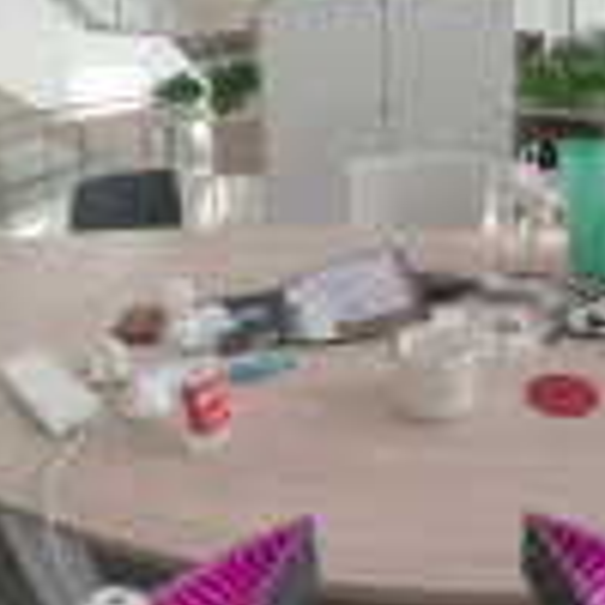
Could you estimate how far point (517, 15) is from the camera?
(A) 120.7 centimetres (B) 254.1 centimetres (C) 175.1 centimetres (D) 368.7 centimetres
B
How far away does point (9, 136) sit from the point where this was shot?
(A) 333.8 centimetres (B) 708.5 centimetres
A
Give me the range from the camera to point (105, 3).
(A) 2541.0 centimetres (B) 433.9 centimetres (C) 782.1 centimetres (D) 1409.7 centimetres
B
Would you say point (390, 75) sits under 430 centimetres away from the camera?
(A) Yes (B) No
A
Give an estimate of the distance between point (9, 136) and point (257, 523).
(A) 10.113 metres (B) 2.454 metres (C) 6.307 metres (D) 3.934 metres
D
